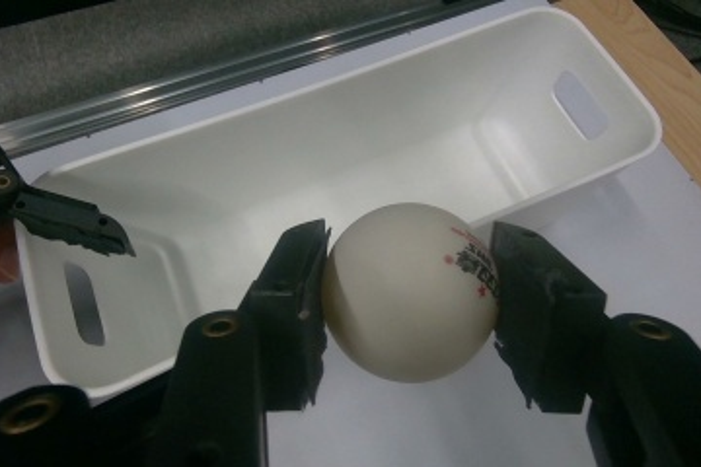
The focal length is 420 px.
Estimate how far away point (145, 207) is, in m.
0.22
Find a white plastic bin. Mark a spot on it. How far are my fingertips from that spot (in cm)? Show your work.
Where the fingertips would meet: at (398, 257), depth ≈ 11.2 cm
White plastic bin: at (481, 121), depth ≈ 29.9 cm
Forward = object depth - fingertip depth = 29.9 - 11.2 = 18.7 cm
Right of the fingertips ≈ 7.4 cm
Down from the fingertips ≈ -8.5 cm
Total distance = sqrt(forward^2 + right^2 + down^2) = sqrt(18.7^2 + 7.4^2 + (-8.5)^2) = 21.8 cm
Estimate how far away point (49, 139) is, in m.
1.07
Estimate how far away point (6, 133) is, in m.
1.05
